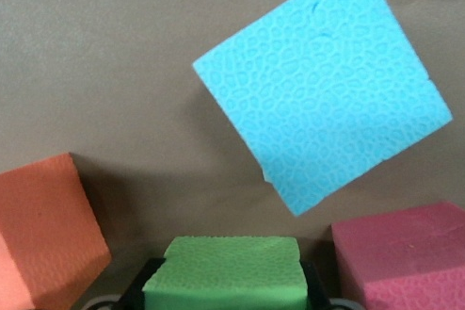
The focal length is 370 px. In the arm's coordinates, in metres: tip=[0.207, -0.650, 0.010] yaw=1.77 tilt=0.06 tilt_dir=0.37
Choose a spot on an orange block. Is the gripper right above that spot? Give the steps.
Orange block: pixel (28, 248)
Spot straight below the gripper: (231, 289)
Gap right in the picture ≈ -0.071 m
Gap up in the picture ≈ 0.034 m
Picture right, in the arm's axes = (cos(yaw), sin(yaw)) = (cos(1.77), sin(1.77)) = (-0.198, 0.980)
Picture up, in the arm's axes = (-sin(yaw), cos(yaw)) = (-0.980, -0.198)
Move = gap right × picture right + gap up × picture up = -0.071 × (-0.198, 0.980) + 0.034 × (-0.980, -0.198) = (-0.019, -0.076) m
New position = tip + move = (0.207, -0.650) + (-0.019, -0.076) = (0.188, -0.726) m
Length of the move = √((-0.019)² + (-0.076)²) = 0.078 m
Lined up (within 0.02 m)? 0.078 ≥ 0.02, so no
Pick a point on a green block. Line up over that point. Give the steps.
Green block: pixel (227, 298)
Spot straight below the gripper: (231, 289)
Gap right in the picture ≈ 0.001 m
Gap up in the picture ≈ 0.019 m, ignoring height (the point only appears below the landing spot because of the viewpoint)
Picture right, in the arm's axes = (cos(yaw), sin(yaw)) = (cos(1.77), sin(1.77)) = (-0.198, 0.980)
Picture up, in the arm's axes = (-sin(yaw), cos(yaw)) = (-0.980, -0.198)
Move = gap right × picture right + gap up × picture up = 0.001 × (-0.198, 0.980) + 0.019 × (-0.980, -0.198) = (-0.019, -0.003) m
New position = tip + move = (0.207, -0.650) + (-0.019, -0.003) = (0.188, -0.653) m
Length of the move = √((-0.019)² + (-0.003)²) = 0.019 m
Lined up already (within 0.02 m)? 0.019 < 0.02, so yes
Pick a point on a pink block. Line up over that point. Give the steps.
Pink block: pixel (432, 262)
Spot straight below the gripper: (231, 289)
Gap right in the picture ≈ 0.074 m
Gap up in the picture ≈ 0.026 m
Picture right, in the arm's axes = (cos(yaw), sin(yaw)) = (cos(1.77), sin(1.77)) = (-0.198, 0.980)
Picture up, in the arm's axes = (-sin(yaw), cos(yaw)) = (-0.980, -0.198)
Move = gap right × picture right + gap up × picture up = 0.074 × (-0.198, 0.980) + 0.026 × (-0.980, -0.198) = (-0.040, 0.067) m
New position = tip + move = (0.207, -0.650) + (-0.040, 0.067) = (0.167, -0.583) m
Length of the move = √((-0.040)² + 0.067²) = 0.078 m
Lined up already (within 0.02 m)? 0.078 ≥ 0.02, so no
